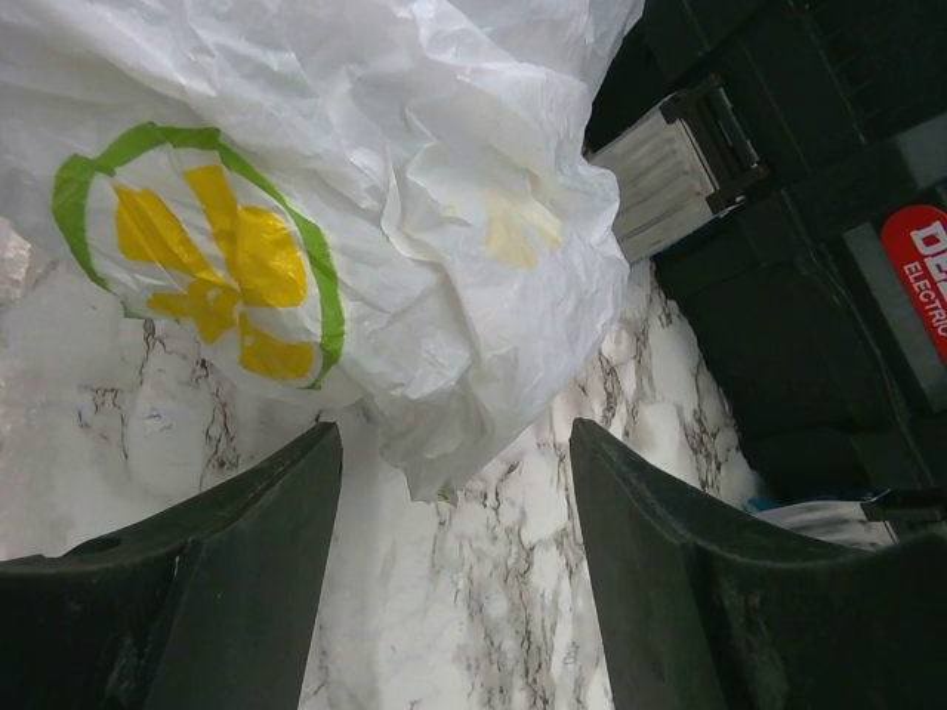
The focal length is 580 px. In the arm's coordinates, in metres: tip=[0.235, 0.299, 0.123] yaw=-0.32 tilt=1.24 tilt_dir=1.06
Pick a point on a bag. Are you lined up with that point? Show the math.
Bag: at (370, 222)
Spot straight below the gripper: (453, 434)
Offset right in the picture ≈ -0.041 m
Offset up in the picture ≈ 0.023 m
Picture right, in the arm's axes = (cos(yaw), sin(yaw)) = (cos(-0.32), sin(-0.32)) = (0.949, -0.315)
Picture up, in the arm's axes = (-sin(yaw), cos(yaw)) = (0.315, 0.949)
Move = offset right × picture right + offset up × picture up = -0.041 × (0.949, -0.315) + 0.023 × (0.315, 0.949) = (-0.032, 0.035) m
Goal = tip + move = (0.235, 0.299) + (-0.032, 0.035) = (0.203, 0.334) m
Length of the move = √((-0.032)² + 0.035²) = 0.047 m
Lined up (within 0.02 m)? 0.047 ≥ 0.02, so no
